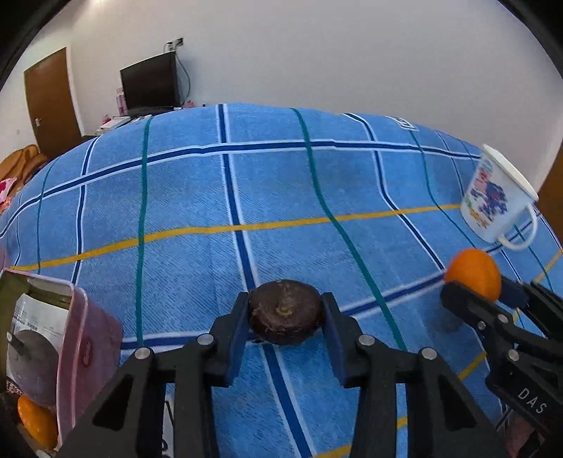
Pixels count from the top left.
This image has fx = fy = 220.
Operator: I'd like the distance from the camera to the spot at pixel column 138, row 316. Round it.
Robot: 4 in, roughly.
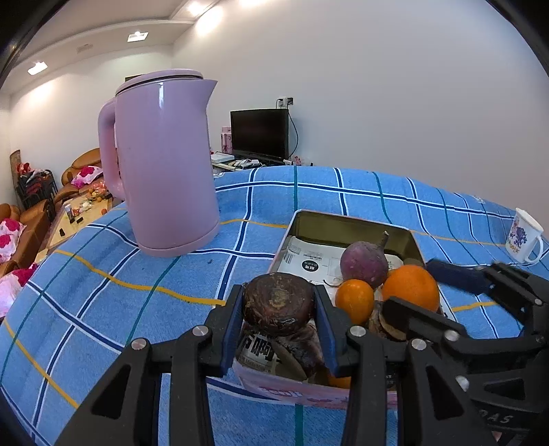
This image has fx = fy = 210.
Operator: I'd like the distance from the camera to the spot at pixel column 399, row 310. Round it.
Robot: 4 in, roughly.
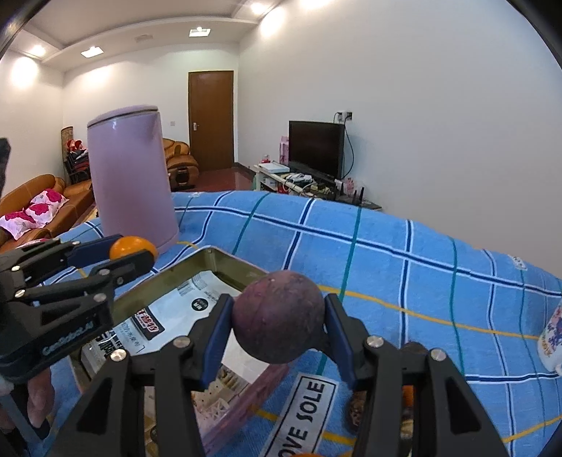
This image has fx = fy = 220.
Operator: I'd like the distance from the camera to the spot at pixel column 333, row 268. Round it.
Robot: 11 in, roughly.
